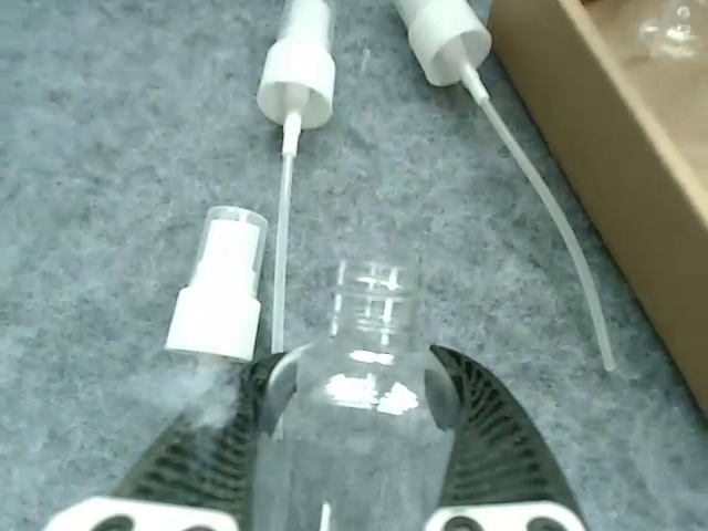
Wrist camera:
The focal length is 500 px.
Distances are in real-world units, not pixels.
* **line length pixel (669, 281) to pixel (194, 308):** 12.7 centimeters.
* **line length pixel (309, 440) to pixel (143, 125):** 11.7 centimeters.
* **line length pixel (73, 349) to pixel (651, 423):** 16.7 centimeters.
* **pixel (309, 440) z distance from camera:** 11.2 centimeters.
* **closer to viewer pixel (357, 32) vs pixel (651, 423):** Pixel (651, 423).
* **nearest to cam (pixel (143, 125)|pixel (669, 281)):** Pixel (669, 281).
